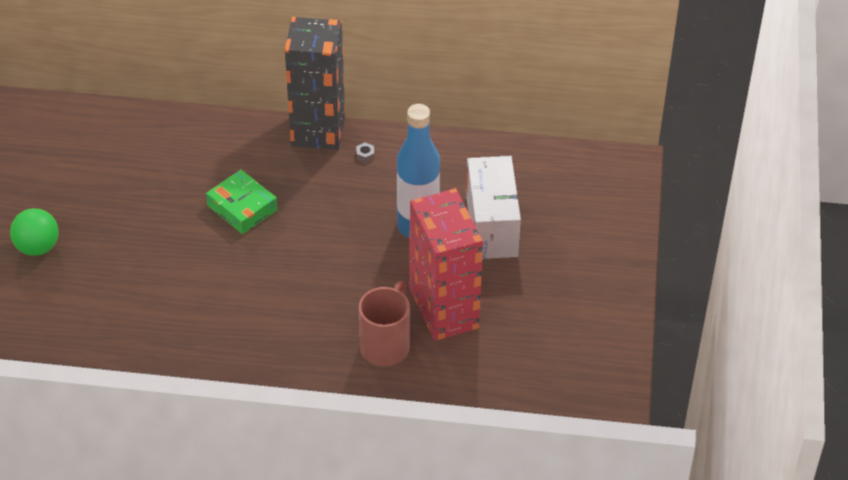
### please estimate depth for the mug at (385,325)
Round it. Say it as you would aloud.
Two hundred fifty-two centimetres

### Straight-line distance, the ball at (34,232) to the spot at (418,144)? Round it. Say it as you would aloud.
Fifty-six centimetres

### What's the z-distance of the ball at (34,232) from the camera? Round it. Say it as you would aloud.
Two hundred sixty-seven centimetres

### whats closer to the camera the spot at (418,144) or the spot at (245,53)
The spot at (418,144)

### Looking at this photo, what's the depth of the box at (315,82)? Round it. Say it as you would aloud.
Two hundred seventy-five centimetres

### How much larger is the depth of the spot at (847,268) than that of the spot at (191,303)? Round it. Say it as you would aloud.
One hundred eight centimetres

